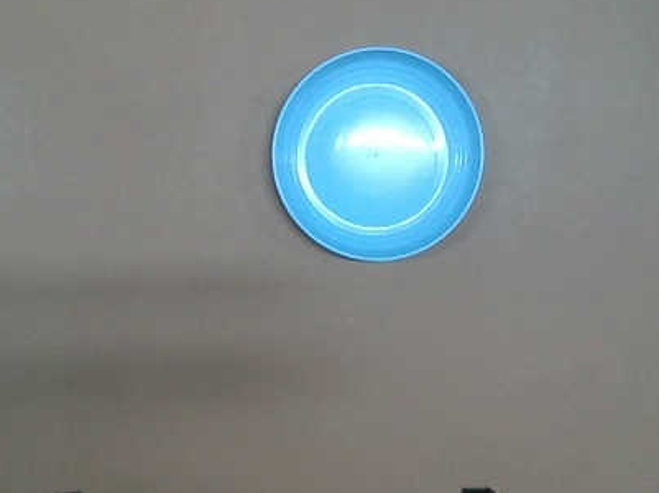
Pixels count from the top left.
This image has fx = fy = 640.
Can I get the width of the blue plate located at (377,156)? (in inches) roughly 7.8 in
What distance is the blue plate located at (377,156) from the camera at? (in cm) Depth: 61.2 cm.
